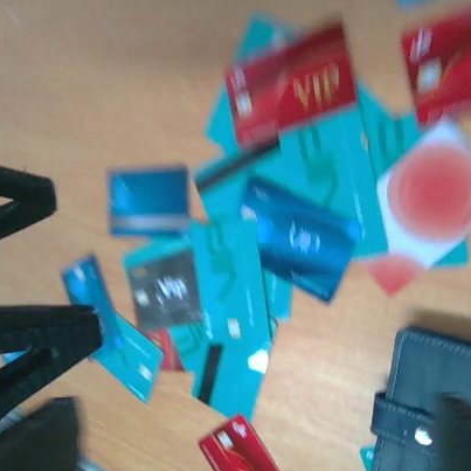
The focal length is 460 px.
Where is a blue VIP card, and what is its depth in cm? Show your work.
Location: (147, 200)
Opposite edges: (147, 171), (150, 235)
Apparent size = √((150 − 147)² + (235 − 171)²) = 64 px
Physical size ≈ 4.9 cm
Depth = focal length × physical size ÷ apparent size = 460 × 4.9 ÷ 64 = 35.2 cm
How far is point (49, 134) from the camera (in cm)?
41.3
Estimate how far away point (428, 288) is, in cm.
25.2
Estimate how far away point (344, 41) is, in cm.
26.3
